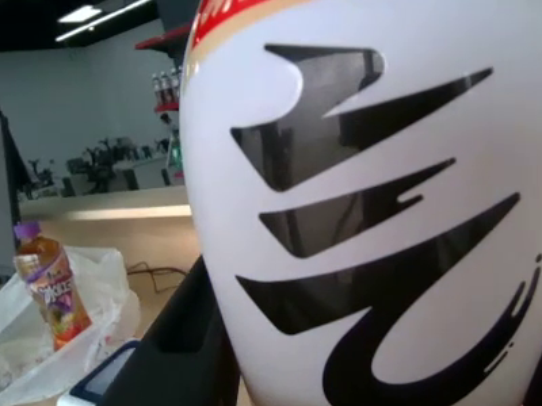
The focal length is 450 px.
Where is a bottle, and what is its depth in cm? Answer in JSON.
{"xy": [41, 261], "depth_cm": 62.1}
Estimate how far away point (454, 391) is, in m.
0.07
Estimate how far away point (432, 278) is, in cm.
6.1
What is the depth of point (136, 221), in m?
0.98
